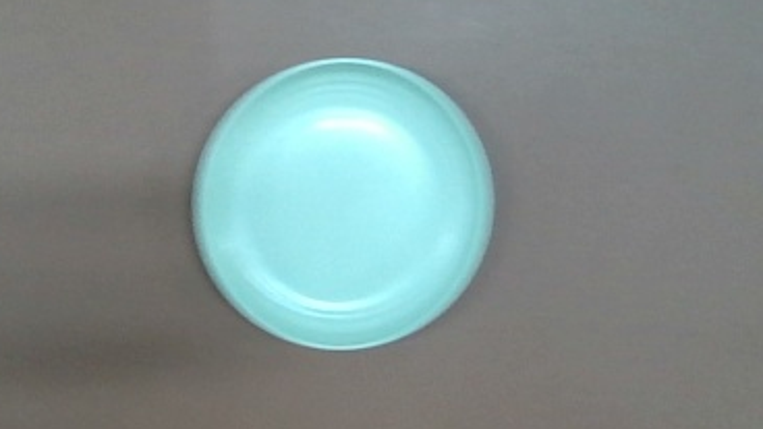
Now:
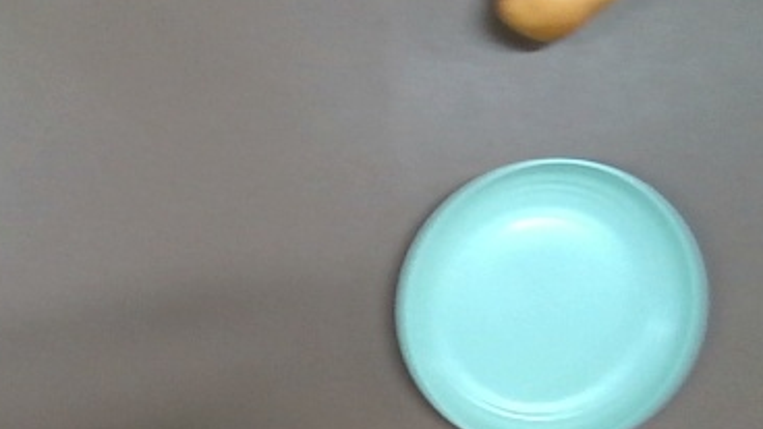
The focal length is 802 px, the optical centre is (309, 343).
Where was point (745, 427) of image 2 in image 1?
[516, 346]
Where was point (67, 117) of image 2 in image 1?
out of view
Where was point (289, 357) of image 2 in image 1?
[88, 227]
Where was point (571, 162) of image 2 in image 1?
[380, 66]
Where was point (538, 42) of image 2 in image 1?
out of view
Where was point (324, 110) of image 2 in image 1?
out of view
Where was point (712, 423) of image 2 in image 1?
[487, 339]
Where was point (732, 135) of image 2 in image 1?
[539, 63]
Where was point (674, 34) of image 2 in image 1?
out of view
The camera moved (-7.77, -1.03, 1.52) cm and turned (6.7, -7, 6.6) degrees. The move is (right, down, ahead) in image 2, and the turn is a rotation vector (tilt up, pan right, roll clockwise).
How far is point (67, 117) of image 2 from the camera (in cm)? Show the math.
Same point in image 1: out of view, so can't triangulate
Depth by eye ≈ 55.6 cm
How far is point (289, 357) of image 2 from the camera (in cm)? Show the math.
Same point in image 1: (88, 227)
Lens distortion: small
Corrected for the turn = (88, 227) rotated by (-6.7, 7, -6.6) degrees = (186, 343)
Parallax in x = 186 - 289 = -103 px
Pixels from centre = 186 - 309 = -123 px
Depth = (focal length · move right - pixels from centre · move ahead) / parallax = (802 · (-7.77) - (-123) · 1.52) / (-103) = (-6231.54 - (-186.96)) / (-103) = -6044.58 / (-103) = 58.7 cm
